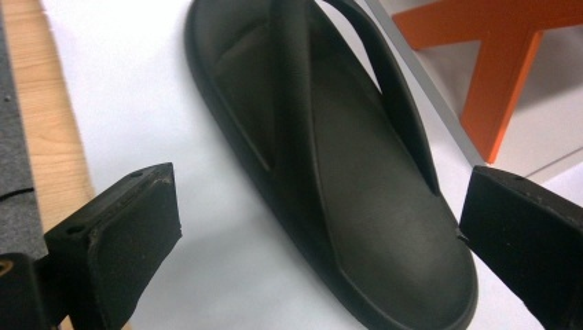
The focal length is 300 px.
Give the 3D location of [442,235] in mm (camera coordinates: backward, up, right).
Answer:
(-178, -42, 90)

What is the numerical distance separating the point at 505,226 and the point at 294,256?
125mm

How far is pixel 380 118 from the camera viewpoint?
200 mm

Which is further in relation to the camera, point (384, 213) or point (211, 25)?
point (211, 25)

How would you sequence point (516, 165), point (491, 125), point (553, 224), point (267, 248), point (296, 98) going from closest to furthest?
point (553, 224)
point (296, 98)
point (267, 248)
point (491, 125)
point (516, 165)

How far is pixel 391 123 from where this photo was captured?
199 mm

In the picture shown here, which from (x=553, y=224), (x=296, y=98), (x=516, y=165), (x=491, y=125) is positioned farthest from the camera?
(x=516, y=165)

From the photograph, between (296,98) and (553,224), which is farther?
(296,98)

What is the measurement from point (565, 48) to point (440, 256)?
0.905 ft

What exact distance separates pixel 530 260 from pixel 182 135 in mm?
186

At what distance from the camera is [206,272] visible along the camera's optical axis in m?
0.171

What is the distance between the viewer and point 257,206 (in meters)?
0.190

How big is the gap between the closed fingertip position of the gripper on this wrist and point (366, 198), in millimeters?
74

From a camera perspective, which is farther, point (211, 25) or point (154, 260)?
point (211, 25)

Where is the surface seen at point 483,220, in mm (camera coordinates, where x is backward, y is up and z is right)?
(-86, -16, 56)

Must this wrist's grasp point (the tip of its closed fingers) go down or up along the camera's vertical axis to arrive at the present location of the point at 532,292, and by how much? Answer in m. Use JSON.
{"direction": "down", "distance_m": 0.023}

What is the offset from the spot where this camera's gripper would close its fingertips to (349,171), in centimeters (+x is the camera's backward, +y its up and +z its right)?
(-6.9, 0.4, 2.6)

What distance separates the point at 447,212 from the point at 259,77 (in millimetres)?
148

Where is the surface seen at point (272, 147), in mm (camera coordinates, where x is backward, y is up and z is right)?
(-176, 10, -11)

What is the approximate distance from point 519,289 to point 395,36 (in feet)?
0.770

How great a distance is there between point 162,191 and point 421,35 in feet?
0.766

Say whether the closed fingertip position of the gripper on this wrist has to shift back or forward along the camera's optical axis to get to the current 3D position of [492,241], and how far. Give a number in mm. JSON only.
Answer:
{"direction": "back", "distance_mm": 31}

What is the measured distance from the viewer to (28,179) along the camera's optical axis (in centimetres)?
77.4

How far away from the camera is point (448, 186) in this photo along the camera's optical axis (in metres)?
0.221

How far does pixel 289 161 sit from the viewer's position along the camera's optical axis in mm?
163

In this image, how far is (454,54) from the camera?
0.256 m

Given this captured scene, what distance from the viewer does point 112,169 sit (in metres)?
0.182
